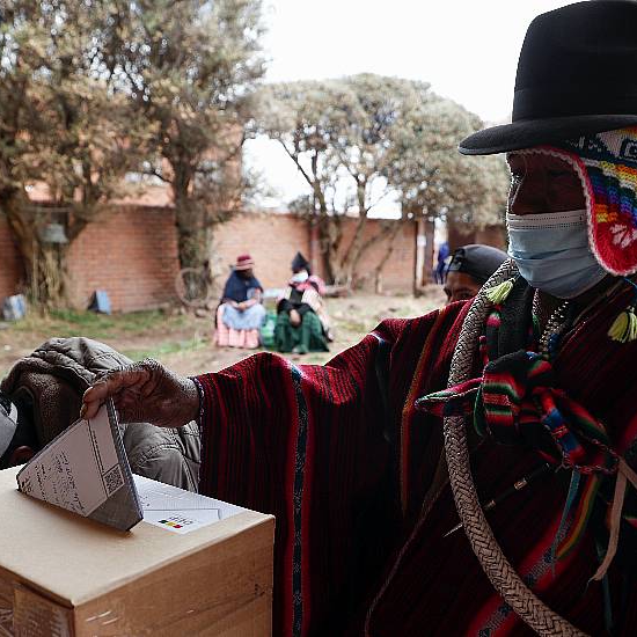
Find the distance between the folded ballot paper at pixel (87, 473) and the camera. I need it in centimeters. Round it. Seen from the camera, the folded ballot paper at pixel (87, 473) lies at a depth of 82 centimeters.
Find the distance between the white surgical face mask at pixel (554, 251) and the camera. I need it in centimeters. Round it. Seen from the camera, the white surgical face mask at pixel (554, 251) lies at a depth of 85 centimeters.
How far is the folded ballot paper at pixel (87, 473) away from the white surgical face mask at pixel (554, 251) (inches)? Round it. The straight-line distance between the folded ballot paper at pixel (87, 473) and the white surgical face mask at pixel (554, 251) is 21 inches.
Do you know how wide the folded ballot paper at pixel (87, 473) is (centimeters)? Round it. The folded ballot paper at pixel (87, 473) measures 12 centimeters across.
